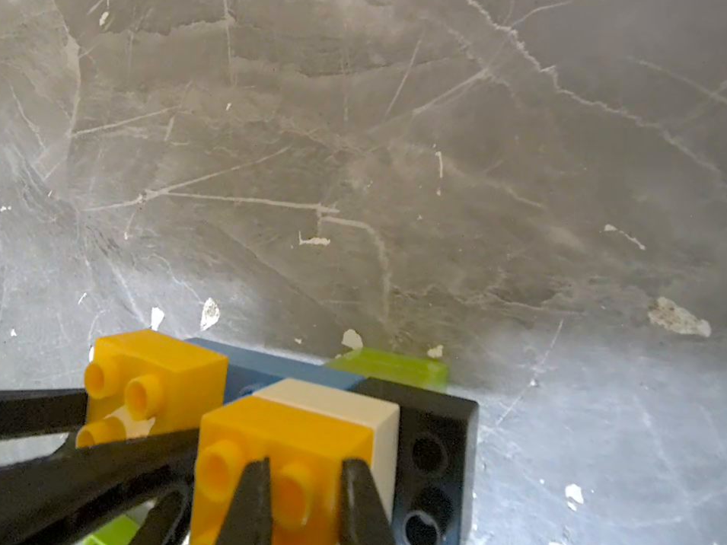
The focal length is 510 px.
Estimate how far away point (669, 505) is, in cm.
13.4
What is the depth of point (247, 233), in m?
0.192
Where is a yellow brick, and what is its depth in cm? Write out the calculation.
Position in the image: (152, 380)
Endpoints: (88, 393), (226, 369)
Span in pixels = √((226 − 88)² + (393 − 369)²) = 140 px
Physical span ≈ 3.5 cm
Distance = focal length × physical span / span in pixels = 510 × 3.5 / 140 = 12.8 cm
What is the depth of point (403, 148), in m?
0.170
